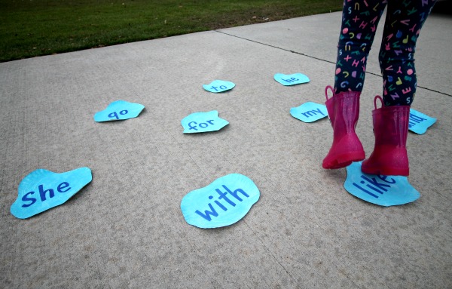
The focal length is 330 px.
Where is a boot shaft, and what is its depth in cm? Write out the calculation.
Position in the image: (343, 111)
Endpoints: (342, 92), (344, 132)
Span in pixels = √((344 - 342)² + (132 - 92)²) = 40 px
True span ≈ 10.0 cm
Depth = focal length · true span / span in pixels = 330 · 10.0 / 40 = 82.5 cm
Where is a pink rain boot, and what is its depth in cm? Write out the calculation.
Position in the image: (343, 129)
Endpoints: (343, 92), (343, 167)
Span in pixels = 167 - 92 = 75 px
True span ≈ 18.5 cm
Depth = focal length · true span / span in pixels = 330 · 18.5 / 75 = 81.4 cm
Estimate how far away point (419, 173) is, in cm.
86.3
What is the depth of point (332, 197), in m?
0.80
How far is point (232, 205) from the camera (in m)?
0.78
